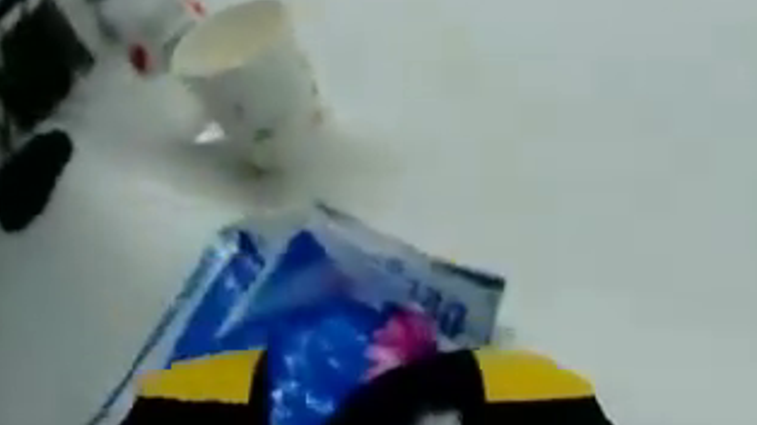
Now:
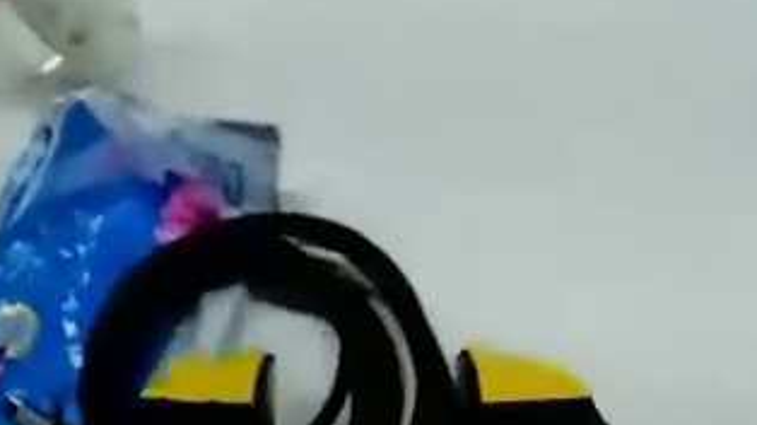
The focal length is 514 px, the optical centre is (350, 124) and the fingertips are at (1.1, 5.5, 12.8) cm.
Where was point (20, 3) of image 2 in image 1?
[207, 94]
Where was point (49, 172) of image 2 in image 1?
[262, 291]
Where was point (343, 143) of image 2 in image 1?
[547, 276]
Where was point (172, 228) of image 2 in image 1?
[385, 352]
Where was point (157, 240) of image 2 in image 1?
[372, 363]
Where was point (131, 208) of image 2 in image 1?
[342, 327]
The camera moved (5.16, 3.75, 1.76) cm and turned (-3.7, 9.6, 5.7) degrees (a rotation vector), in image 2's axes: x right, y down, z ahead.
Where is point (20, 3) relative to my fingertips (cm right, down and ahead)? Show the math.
In image 1: (207, 94)
Lens distortion: too large to triangulate
Depth by eye ≈ 21.0 cm
Right of the camera ≈ -16.3 cm
Down from the camera ≈ -6.0 cm
From the fingertips = (right, down, depth) − fingertips = (-16.3, -6.0, 21.0) − (1.1, 5.5, 12.8) = (-17.4, -11.5, 8.2) cm
Between the fingers? no
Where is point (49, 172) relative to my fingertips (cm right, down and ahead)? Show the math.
In image 1: (262, 291)
Lens distortion: too large to triangulate
Depth by eye ≈ 16.1 cm
Right of the camera ≈ -10.8 cm
Down from the camera ≈ 1.7 cm
From the fingertips = (right, down, depth) − fingertips = (-10.8, 1.7, 16.1) − (1.1, 5.5, 12.8) = (-11.9, -3.8, 3.3) cm
Between the fingers? no
